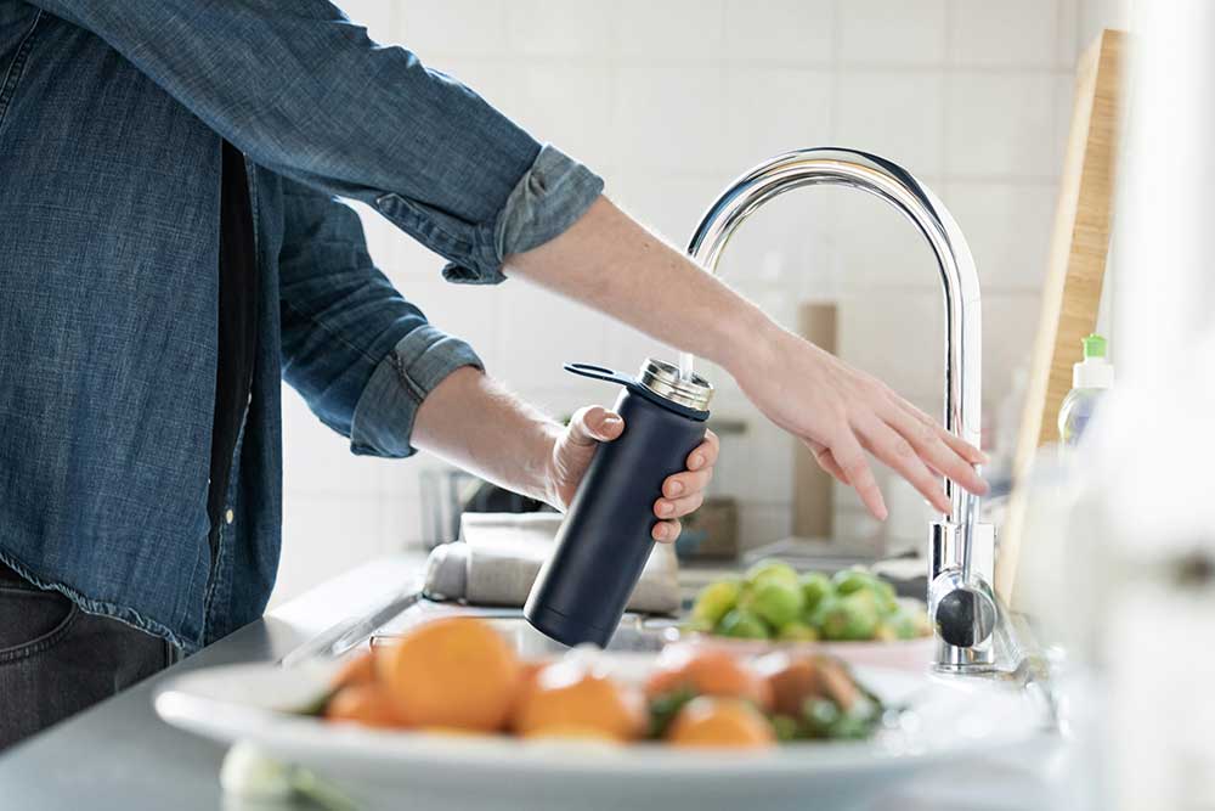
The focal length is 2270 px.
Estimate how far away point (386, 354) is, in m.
2.161
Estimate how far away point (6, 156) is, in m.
1.890
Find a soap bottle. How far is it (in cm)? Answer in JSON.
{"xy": [1085, 389], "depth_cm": 213.3}
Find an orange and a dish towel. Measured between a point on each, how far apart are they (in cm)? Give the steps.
Orange: pixel (452, 675), depth ~ 126.5 cm
Dish towel: pixel (520, 557), depth ~ 241.3 cm
Difference in the image plane ~ 1.3 cm
Depth difference = 241.3 - 126.5 = 114.8 cm
Straight-line distance = sqrt(difference in the image plane**2 + depth difference**2) = sqrt(1.3**2 + 114.8**2) = 114.8 cm
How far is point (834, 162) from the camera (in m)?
1.800
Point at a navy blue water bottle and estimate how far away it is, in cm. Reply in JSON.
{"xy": [619, 505], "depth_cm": 171.7}
